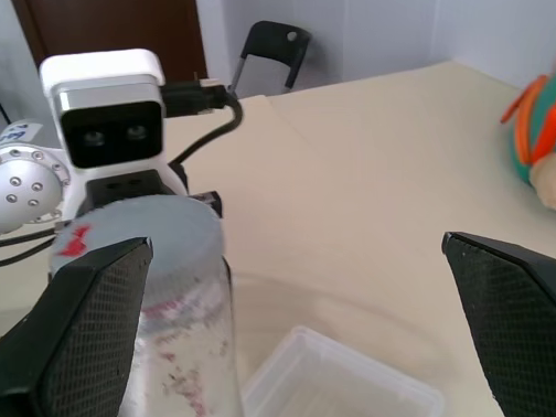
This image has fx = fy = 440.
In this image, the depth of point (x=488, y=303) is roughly 8.5 cm.
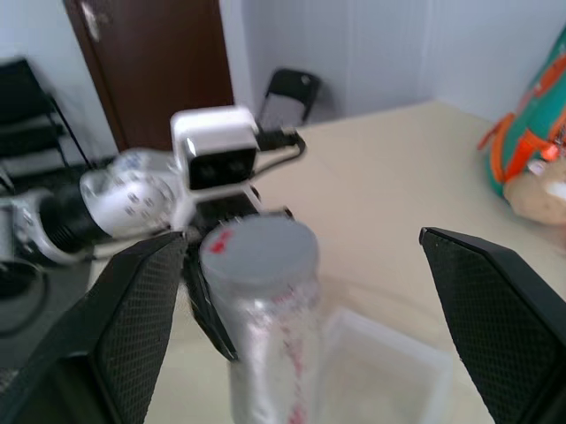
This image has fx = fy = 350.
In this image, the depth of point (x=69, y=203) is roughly 28.2 cm.
